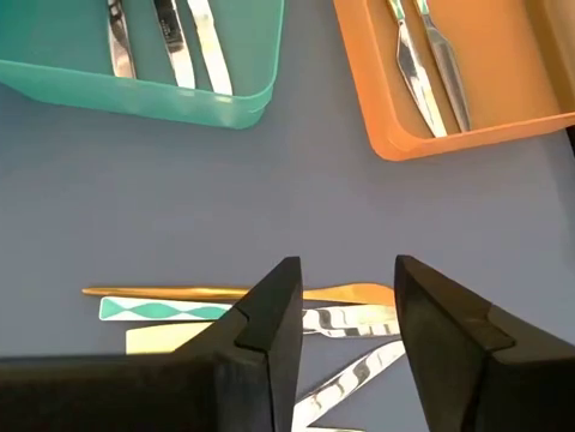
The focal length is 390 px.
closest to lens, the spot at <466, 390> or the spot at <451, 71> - The spot at <466, 390>
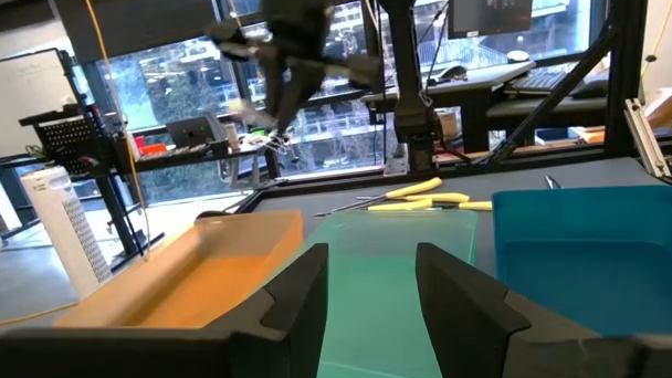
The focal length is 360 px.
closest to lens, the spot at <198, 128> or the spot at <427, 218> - The spot at <427, 218>
